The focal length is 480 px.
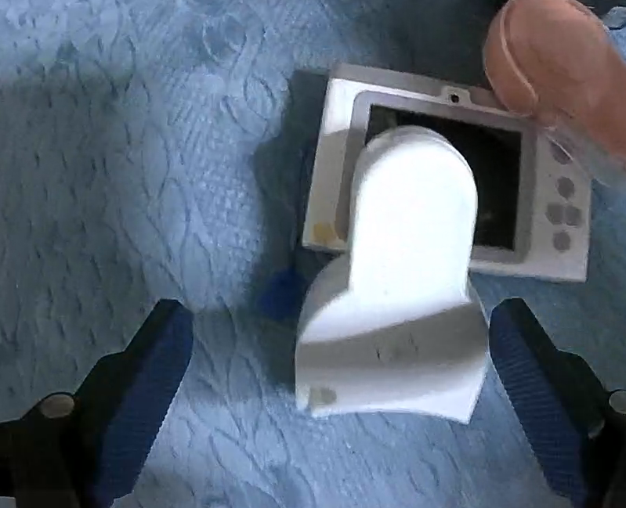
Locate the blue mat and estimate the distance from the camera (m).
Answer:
(60, 126), 0.158 m

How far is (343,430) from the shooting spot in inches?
5.89

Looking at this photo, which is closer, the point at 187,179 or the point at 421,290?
the point at 421,290

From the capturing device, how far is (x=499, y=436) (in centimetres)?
14.7

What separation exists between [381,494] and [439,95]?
13.0 cm

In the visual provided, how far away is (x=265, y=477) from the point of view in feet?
0.49

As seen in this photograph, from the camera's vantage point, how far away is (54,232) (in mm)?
157

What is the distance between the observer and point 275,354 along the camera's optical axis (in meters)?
0.15

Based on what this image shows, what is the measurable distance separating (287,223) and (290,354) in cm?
4.2

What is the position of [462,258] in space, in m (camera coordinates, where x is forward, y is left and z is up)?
(0.112, -0.036, -0.002)

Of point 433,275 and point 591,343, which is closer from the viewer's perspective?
point 433,275

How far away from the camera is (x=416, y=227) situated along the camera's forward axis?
0.352ft

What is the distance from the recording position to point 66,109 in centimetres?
15.9

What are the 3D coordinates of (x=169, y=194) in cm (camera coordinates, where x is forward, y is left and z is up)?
(15.6, 4.8, 1.9)

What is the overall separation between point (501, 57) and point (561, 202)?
4.8cm

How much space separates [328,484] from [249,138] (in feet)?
0.39

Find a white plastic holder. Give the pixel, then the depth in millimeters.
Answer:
[398,275], 113 millimeters

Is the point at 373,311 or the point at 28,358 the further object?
the point at 28,358

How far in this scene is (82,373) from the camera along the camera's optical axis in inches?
6.06
